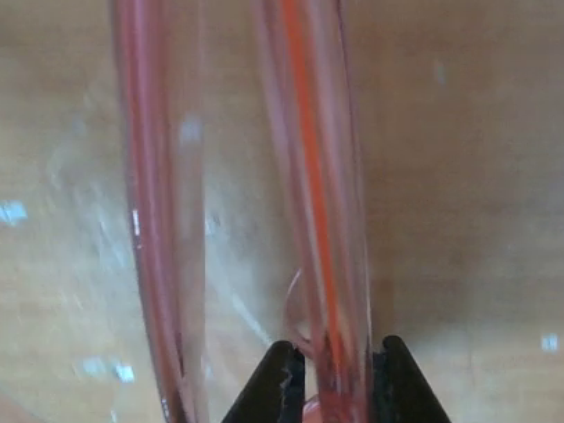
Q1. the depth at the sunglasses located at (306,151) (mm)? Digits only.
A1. 83

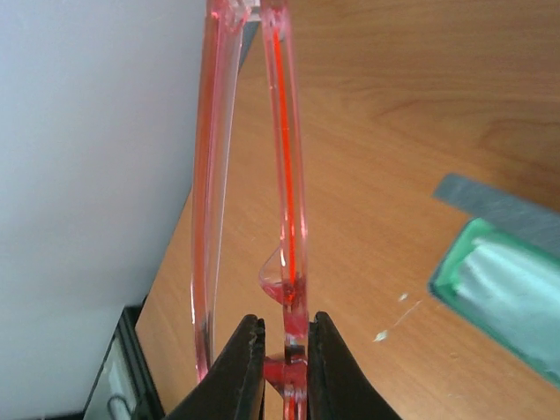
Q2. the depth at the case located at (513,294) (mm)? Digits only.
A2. 221

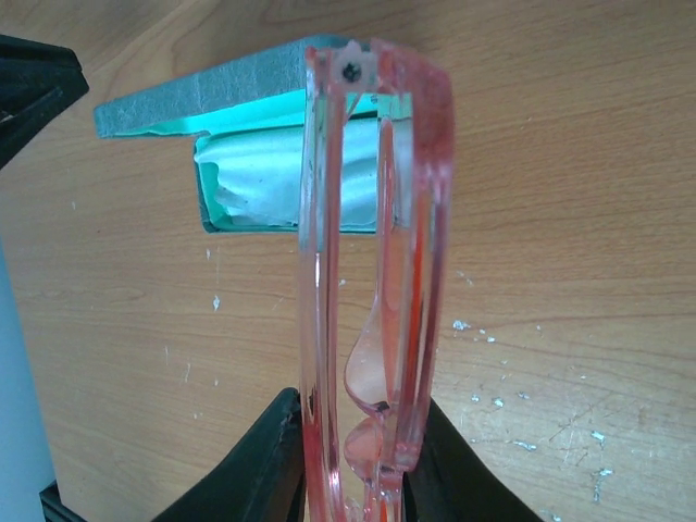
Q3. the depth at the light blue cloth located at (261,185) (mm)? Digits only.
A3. 273

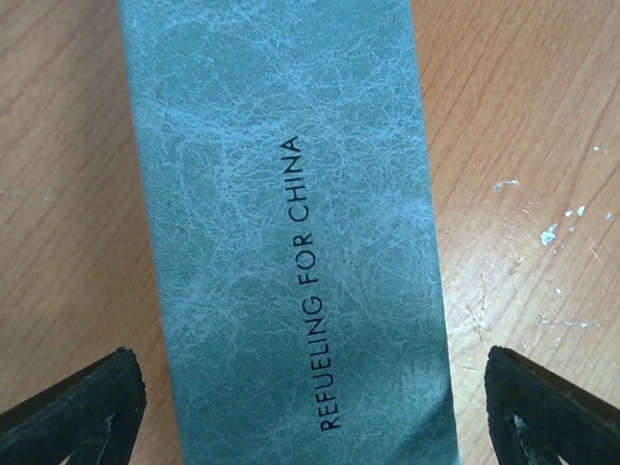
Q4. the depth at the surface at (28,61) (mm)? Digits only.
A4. 102

